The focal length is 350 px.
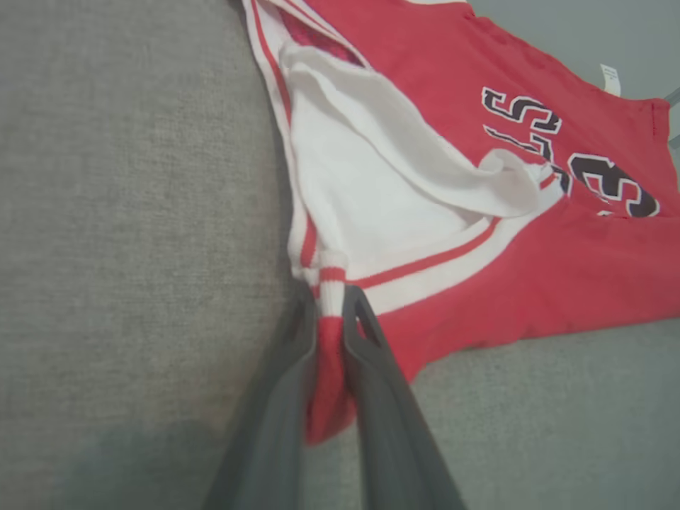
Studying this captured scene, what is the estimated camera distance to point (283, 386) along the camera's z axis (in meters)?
0.068

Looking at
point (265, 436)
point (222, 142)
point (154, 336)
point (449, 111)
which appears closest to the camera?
point (265, 436)

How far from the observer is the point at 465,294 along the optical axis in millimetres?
129

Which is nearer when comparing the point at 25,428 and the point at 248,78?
the point at 25,428

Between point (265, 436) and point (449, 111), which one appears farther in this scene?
point (449, 111)

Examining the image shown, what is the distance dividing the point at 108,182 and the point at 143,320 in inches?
1.64

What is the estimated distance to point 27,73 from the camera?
10.0 centimetres

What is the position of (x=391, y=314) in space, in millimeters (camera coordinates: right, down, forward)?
(17, 19, 111)

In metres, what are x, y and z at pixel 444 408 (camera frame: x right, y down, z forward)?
(0.039, 0.057, 0.126)

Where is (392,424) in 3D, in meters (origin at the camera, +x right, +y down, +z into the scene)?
(0.010, 0.031, 0.062)

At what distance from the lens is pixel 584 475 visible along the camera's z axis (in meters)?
0.147

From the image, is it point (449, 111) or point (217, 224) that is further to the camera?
point (449, 111)

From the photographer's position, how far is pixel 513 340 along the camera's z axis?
5.80 inches

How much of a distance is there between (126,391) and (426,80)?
188mm

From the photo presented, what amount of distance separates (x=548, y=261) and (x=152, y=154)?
0.564ft

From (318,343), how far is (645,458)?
0.669 ft

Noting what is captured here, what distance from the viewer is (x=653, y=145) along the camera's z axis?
30.5cm

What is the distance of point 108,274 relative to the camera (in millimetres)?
90

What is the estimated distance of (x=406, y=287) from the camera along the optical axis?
0.384 ft

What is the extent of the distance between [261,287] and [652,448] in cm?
22.4

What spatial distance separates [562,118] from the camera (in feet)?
0.783

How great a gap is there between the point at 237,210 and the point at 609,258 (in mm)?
191

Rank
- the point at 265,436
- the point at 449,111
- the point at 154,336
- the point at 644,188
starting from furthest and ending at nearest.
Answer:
1. the point at 644,188
2. the point at 449,111
3. the point at 154,336
4. the point at 265,436
